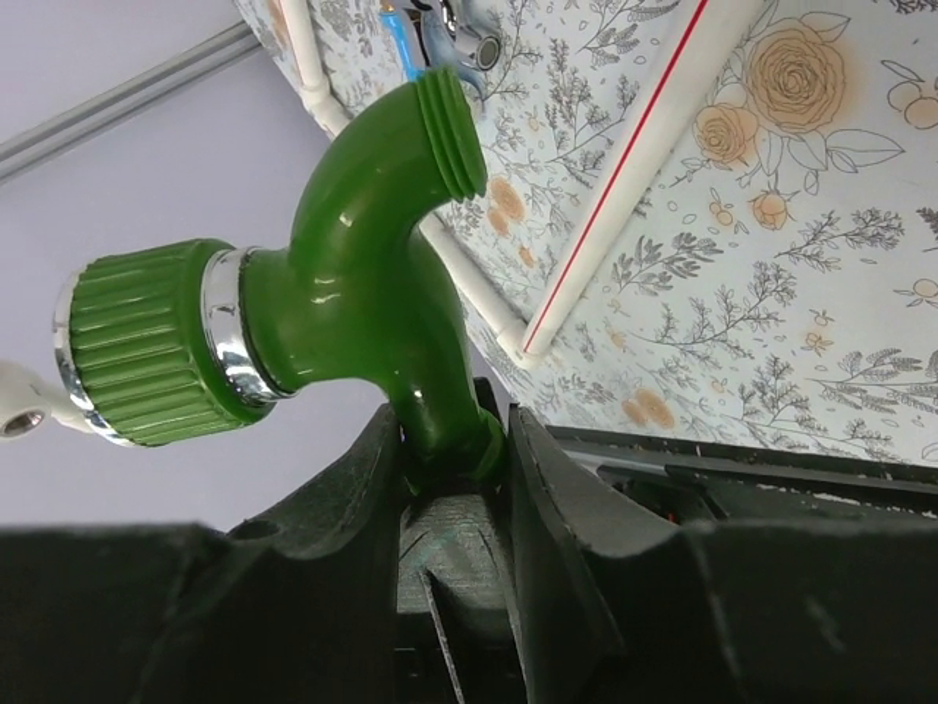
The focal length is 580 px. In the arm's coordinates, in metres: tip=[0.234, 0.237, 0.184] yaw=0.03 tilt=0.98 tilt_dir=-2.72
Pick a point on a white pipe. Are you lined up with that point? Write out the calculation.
White pipe: pixel (695, 52)
Where the gripper would land if lowered vertically: (882, 116)
Offset right in the picture ≈ -0.059 m
Offset up in the picture ≈ -0.004 m
Picture right, in the arm's axes = (cos(yaw), sin(yaw)) = (cos(0.03), sin(0.03)) = (1.000, 0.030)
Picture up, in the arm's axes = (-sin(yaw), cos(yaw)) = (-0.030, 1.000)
Move = offset right × picture right + offset up × picture up = -0.059 × (1.000, 0.030) + (-0.004) × (-0.030, 1.000) = (-0.059, -0.006) m
Goal = tip + move = (0.234, 0.237) + (-0.059, -0.006) = (0.175, 0.231) m
Distance to move = √((-0.059)² + (-0.006)²) = 0.059 m
Lined up (within 0.02 m)? 0.059 ≥ 0.02, so no
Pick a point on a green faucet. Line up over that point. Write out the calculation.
Green faucet: pixel (183, 338)
Where the gripper would land if lowered vertically: (882, 116)
Offset right in the picture ≈ -0.026 m
Offset up in the picture ≈ 0.058 m (as if seen from straight overhead; perspective puts the point's pixel below the landing spot)
Picture right, in the arm's axes = (cos(yaw), sin(yaw)) = (cos(0.03), sin(0.03)) = (1.000, 0.030)
Picture up, in the arm's axes = (-sin(yaw), cos(yaw)) = (-0.030, 1.000)
Move = offset right × picture right + offset up × picture up = -0.026 × (1.000, 0.030) + 0.058 × (-0.030, 1.000) = (-0.028, 0.057) m
Goal = tip + move = (0.234, 0.237) + (-0.028, 0.057) = (0.206, 0.294) m
Distance to move = √((-0.028)² + 0.057²) = 0.064 m
Lined up to begin with (within 0.02 m)? 0.064 ≥ 0.02, so no
